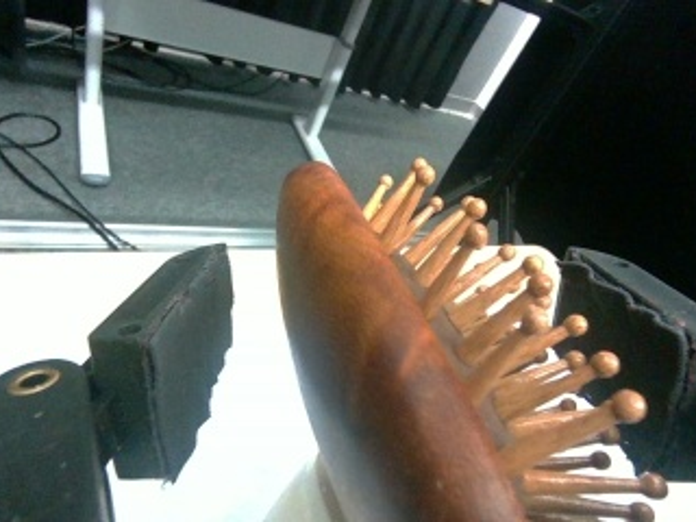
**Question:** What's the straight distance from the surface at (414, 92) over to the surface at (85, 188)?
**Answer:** 1.64m.

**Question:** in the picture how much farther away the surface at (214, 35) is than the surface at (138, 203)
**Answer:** 0.21m.

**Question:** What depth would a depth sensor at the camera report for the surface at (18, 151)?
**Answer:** 1.21m.

